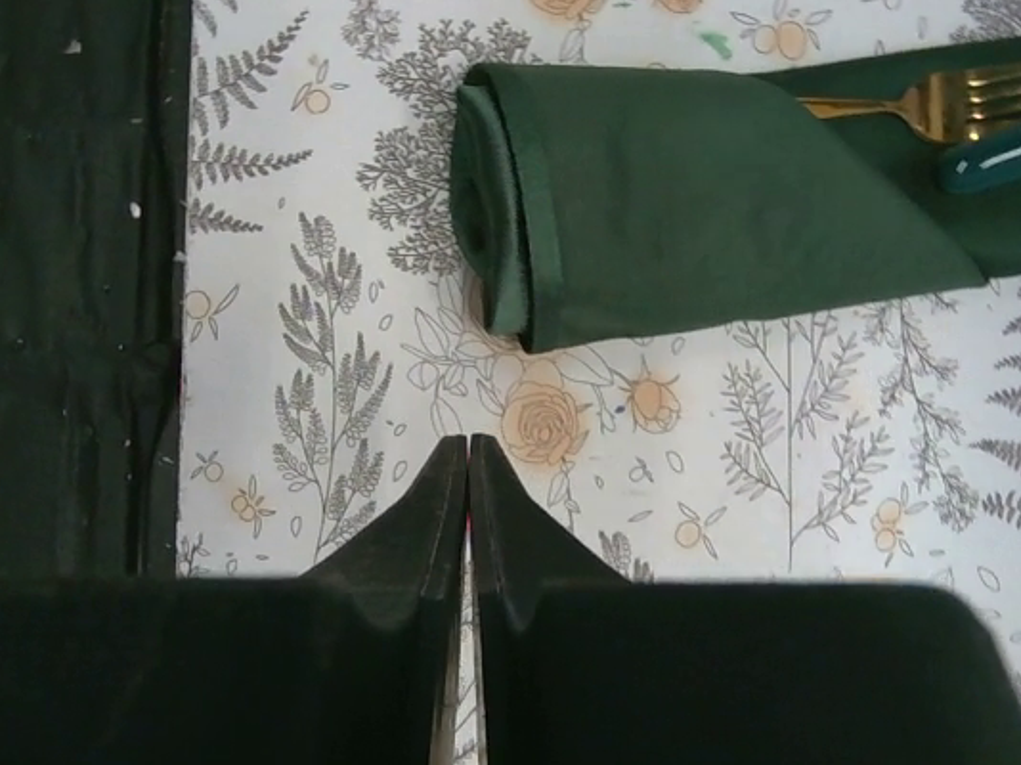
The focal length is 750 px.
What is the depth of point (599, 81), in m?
0.217
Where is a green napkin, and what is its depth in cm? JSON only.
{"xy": [629, 199], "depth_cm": 21.7}
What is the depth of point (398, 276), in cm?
23.9
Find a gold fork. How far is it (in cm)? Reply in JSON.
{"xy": [953, 108], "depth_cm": 25.0}
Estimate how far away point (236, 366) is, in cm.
23.2
